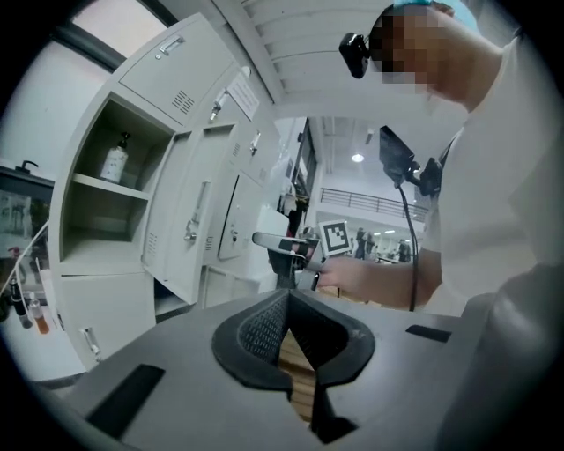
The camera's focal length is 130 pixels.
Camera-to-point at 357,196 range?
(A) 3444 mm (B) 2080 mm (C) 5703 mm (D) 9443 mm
C
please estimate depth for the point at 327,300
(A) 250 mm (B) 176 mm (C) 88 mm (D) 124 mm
C
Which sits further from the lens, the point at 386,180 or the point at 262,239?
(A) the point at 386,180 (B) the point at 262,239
A
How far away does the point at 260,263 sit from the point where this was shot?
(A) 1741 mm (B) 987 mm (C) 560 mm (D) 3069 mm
B
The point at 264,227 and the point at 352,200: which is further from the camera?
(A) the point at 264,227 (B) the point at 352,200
B
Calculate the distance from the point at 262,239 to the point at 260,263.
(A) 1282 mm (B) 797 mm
B
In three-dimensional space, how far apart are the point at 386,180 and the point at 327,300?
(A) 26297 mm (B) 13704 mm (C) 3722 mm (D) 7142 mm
D
